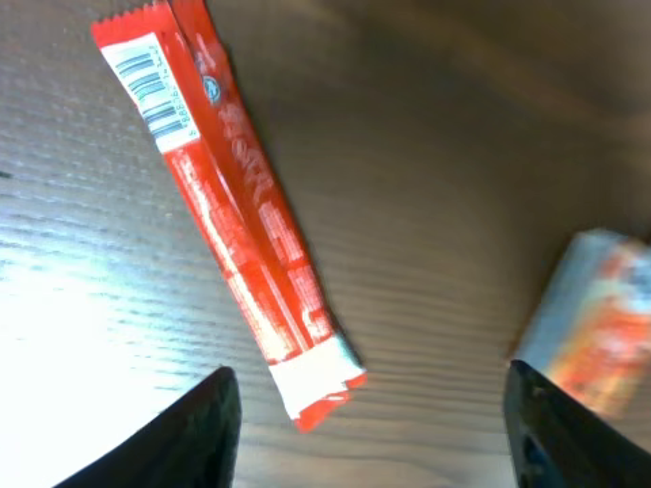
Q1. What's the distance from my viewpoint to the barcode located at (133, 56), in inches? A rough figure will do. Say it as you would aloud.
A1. Five inches.

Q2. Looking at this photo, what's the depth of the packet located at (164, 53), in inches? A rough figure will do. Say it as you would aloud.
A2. Five inches.

